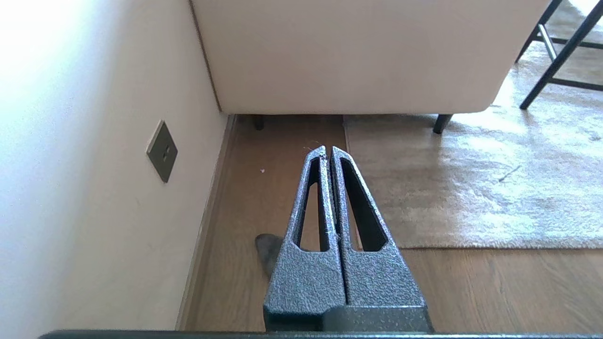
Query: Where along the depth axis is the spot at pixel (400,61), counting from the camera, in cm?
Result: 81.5 cm
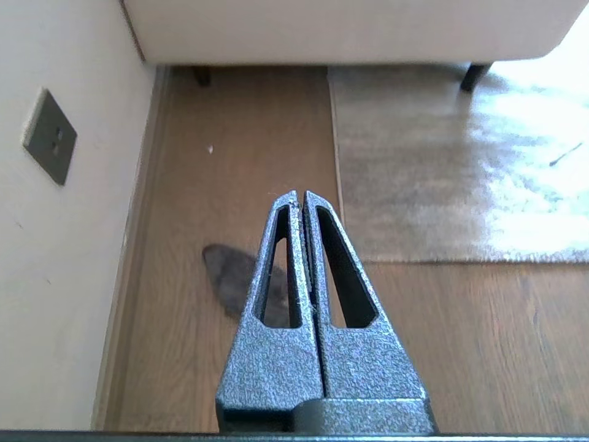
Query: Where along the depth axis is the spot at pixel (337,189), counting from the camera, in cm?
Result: 86.0 cm
